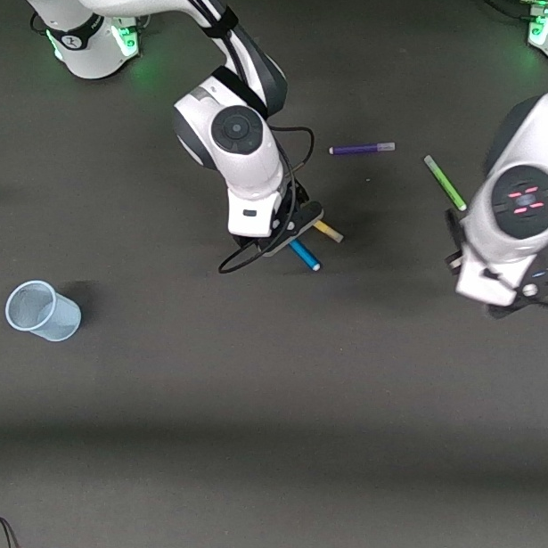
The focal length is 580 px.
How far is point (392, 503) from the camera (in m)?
0.95
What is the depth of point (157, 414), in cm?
101.5
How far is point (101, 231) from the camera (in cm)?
114.2
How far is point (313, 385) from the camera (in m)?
1.02
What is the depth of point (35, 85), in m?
1.27
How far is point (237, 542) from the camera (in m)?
0.94
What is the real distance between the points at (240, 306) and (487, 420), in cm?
47.9
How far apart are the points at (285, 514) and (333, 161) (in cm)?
65.3
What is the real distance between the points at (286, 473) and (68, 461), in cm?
37.4
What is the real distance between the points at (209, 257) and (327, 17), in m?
0.60
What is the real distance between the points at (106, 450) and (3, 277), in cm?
39.4
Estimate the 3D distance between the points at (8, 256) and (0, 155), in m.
0.23
